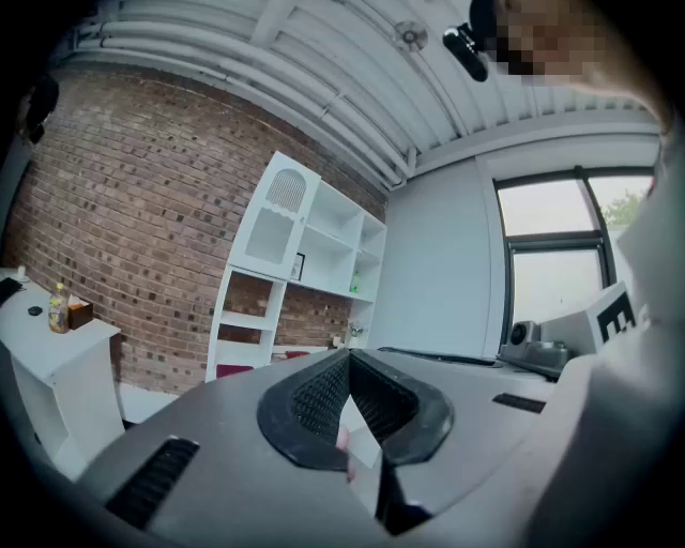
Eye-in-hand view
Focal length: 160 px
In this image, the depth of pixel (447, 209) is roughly 123.7 cm.
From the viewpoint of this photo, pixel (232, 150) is 81.8 cm away.
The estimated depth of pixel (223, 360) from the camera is 61.7 cm.
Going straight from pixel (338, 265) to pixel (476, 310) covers 101.7 cm.
